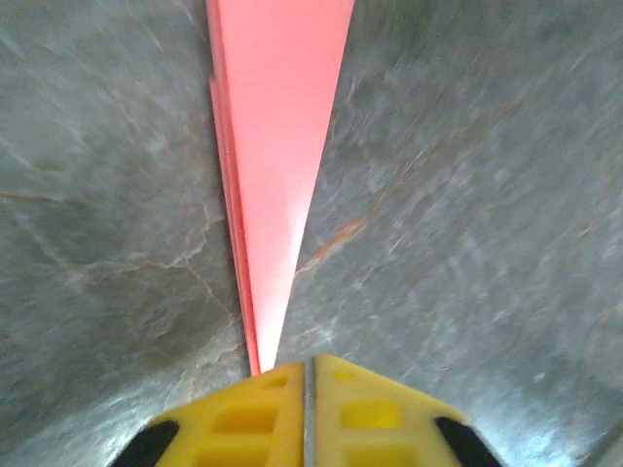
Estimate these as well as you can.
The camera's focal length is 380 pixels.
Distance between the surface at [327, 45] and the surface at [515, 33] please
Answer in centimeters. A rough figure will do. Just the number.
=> 11
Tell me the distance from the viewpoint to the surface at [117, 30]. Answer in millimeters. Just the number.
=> 95
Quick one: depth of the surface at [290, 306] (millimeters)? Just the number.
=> 126
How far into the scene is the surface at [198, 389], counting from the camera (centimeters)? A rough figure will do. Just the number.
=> 11
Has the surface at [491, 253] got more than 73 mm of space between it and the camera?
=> yes
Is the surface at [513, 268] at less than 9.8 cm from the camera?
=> no
